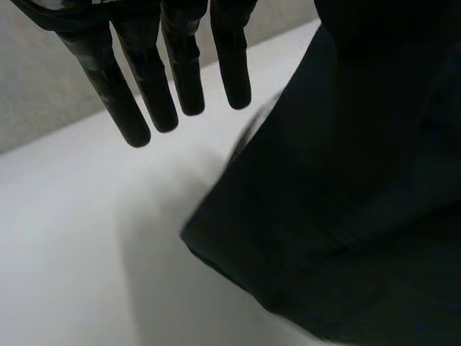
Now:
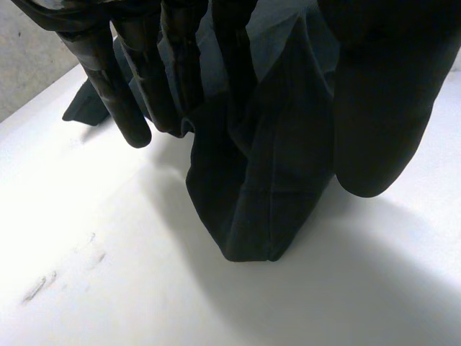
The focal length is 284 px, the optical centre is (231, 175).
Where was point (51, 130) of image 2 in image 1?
[114, 165]
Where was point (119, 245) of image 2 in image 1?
out of view
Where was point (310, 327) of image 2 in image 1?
out of view
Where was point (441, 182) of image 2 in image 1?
out of view
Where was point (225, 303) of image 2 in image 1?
out of view
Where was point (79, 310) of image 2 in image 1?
out of view
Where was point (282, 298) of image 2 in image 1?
out of view
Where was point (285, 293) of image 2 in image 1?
out of view
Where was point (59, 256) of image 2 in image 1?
out of view
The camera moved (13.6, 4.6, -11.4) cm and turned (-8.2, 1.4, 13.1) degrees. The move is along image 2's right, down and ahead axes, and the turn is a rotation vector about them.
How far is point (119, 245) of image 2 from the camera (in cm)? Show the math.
Match in image 1: out of view, so can't triangulate
Depth ≈ 25.9 cm
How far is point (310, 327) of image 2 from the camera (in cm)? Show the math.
Match in image 1: out of view, so can't triangulate
Depth ≈ 17.5 cm
